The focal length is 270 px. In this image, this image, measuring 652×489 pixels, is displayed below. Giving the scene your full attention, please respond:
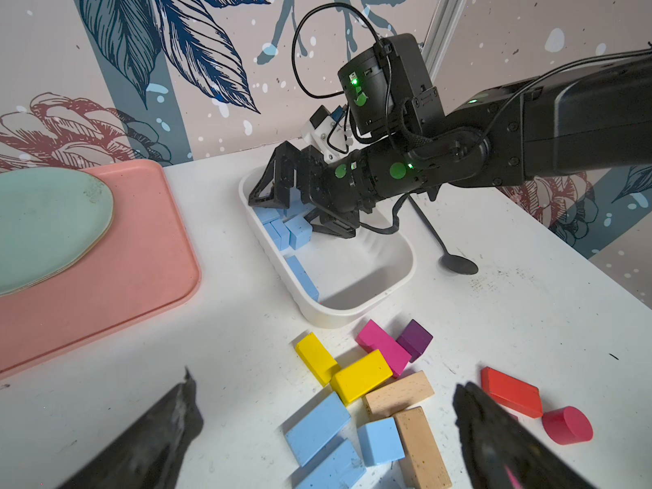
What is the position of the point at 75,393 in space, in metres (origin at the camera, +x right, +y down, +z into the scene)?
(-0.236, 0.131, 0.258)

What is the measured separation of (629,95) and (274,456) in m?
0.350

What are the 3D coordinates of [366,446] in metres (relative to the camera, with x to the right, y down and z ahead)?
(0.037, 0.174, 0.258)

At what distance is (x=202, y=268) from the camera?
1.180 feet

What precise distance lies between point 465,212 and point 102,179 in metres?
0.615

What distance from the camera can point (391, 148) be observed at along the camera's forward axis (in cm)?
25.9

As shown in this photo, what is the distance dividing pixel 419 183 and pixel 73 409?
1.221 ft

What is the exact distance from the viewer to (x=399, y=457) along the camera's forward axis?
0.248m

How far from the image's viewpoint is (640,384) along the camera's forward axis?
0.366 meters

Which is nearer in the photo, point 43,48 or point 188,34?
point 43,48

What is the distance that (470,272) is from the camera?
403mm

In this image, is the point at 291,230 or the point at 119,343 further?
the point at 291,230

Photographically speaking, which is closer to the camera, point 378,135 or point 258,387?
point 378,135

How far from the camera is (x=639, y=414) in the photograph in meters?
0.341

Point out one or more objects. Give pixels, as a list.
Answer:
- white tray (356, 316)

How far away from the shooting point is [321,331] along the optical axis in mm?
336

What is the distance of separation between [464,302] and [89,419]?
444 millimetres

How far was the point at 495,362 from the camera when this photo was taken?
1.148 feet
